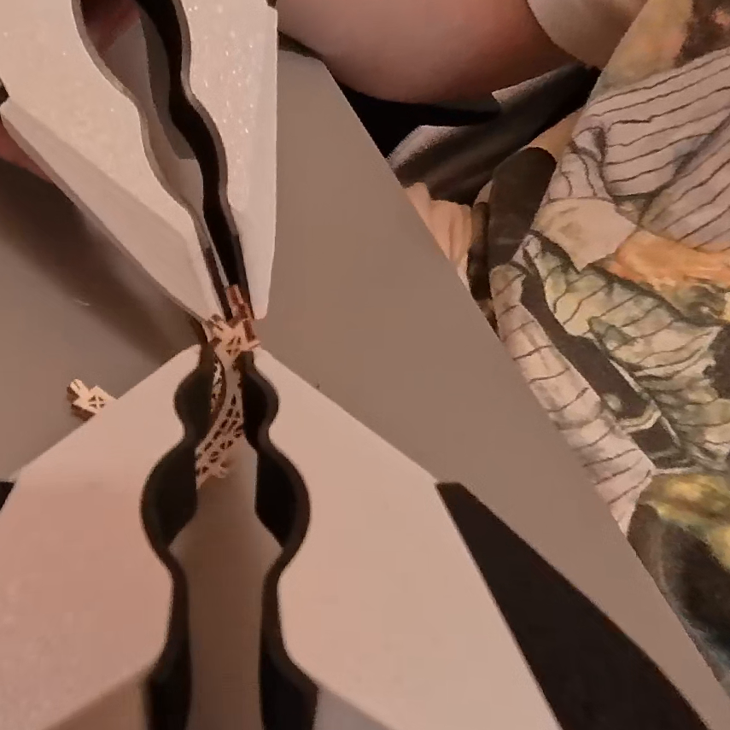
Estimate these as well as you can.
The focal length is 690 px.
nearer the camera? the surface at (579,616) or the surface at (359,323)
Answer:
surface at (579,616)
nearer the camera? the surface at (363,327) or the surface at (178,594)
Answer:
surface at (178,594)
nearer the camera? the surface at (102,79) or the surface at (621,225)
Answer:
surface at (102,79)
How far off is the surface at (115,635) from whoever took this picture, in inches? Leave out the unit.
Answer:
2.7
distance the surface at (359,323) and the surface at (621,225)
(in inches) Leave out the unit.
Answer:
5.7
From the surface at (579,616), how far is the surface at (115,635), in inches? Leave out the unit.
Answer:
2.0
